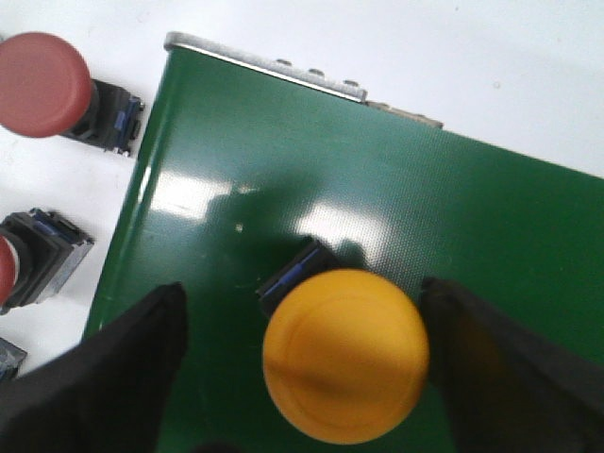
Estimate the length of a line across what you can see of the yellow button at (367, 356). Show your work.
True span ≈ 3.9 cm
Endpoints: (262, 356), (428, 356)
Apparent span = 428 − 262 = 166 px
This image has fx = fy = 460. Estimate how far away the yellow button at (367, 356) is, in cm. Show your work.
Depth = focal length × true span ÷ apparent span = 460 × 3.9 ÷ 166 = 10.8 cm
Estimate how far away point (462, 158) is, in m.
0.183
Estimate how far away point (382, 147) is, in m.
0.182
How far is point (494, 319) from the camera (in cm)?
9.1
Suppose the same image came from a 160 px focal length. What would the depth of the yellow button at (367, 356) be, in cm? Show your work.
Depth = focal length × true span ÷ apparent span = 160 × 3.9 ÷ 166 = 3.8 cm
